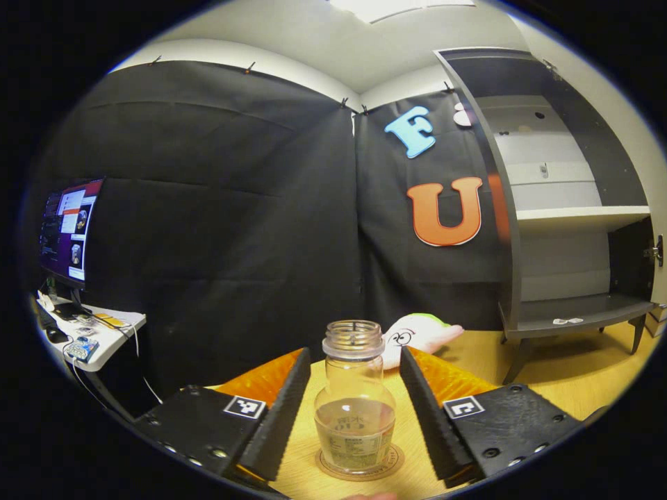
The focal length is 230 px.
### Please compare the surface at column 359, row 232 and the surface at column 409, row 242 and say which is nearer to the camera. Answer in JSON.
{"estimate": "surface at column 409, row 242"}

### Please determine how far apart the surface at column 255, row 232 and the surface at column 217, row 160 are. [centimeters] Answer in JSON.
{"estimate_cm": 32.8}

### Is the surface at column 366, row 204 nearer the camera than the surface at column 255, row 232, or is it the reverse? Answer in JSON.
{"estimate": "surface at column 255, row 232"}

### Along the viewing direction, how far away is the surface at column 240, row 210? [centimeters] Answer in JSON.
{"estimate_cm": 71.1}

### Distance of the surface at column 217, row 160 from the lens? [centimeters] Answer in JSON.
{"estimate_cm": 64.1}

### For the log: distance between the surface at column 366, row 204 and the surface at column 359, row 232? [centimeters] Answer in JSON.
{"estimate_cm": 14.6}

